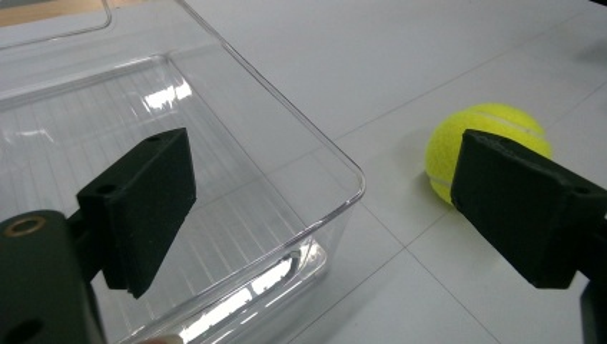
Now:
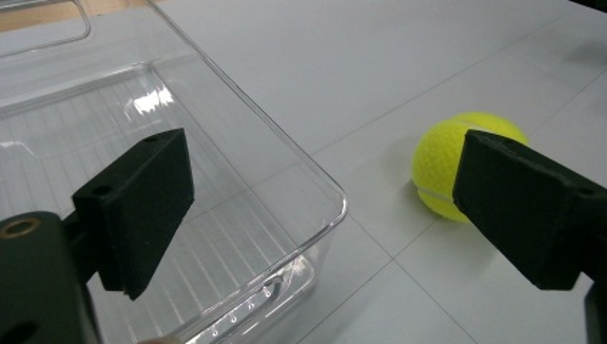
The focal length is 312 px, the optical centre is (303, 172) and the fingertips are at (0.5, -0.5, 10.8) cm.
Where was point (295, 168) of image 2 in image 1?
[313, 155]
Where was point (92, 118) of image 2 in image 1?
[110, 106]
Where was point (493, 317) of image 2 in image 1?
[504, 307]
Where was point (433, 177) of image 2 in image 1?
[447, 166]
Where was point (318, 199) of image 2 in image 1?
[334, 183]
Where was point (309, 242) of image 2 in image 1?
[323, 220]
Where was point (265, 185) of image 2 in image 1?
[281, 172]
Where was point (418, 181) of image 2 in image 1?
[431, 171]
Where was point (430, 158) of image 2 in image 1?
[444, 147]
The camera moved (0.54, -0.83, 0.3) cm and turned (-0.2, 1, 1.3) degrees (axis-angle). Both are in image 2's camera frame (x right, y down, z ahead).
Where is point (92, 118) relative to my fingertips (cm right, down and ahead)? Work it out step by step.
Same point in image 1: (110, 106)
Lens distortion: small
Corrected for the turn = (110, 106) rotated by (0.2, -1, -1.3) degrees = (101, 109)
Parallax in x = 101 - 92 = 9 px, too small to triangulate
Depth by eye ≈ 23.6 cm
Right of the camera ≈ -16.2 cm
Down from the camera ≈ -4.1 cm
Offset = (right, down, depth) - fingertips = (-16.2, -4.1, 23.6) - (0.5, -0.5, 10.8) = (-16.7, -3.6, 12.8) cm
Between the fingers? no
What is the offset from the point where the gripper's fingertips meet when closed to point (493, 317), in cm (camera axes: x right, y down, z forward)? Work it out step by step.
Same point in image 1: (504, 307)
Lens distortion: small
Corrected for the turn = (504, 307) rotated by (0.2, -1, -1.3) degrees = (499, 300)
Parallax in y = 300 - 317 = -17 px
Pixels from centre = 300 - 172 = 128 px
Depth = (focal length · move down - pixels from centre · move ahead) / parallax = (312 · (-0.83) - 128 · 0.3) / (-17) = (-258.96 - 38.4) / (-17) = -297.36 / (-17) = 17.5 cm
Right of the camera ≈ 10.8 cm
Down from the camera ≈ 8.2 cm
Offset = (right, down, depth) - fingertips = (10.8, 8.2, 17.5) - (0.5, -0.5, 10.8) = (10.3, 8.7, 6.7) cm
Between the fingers? no
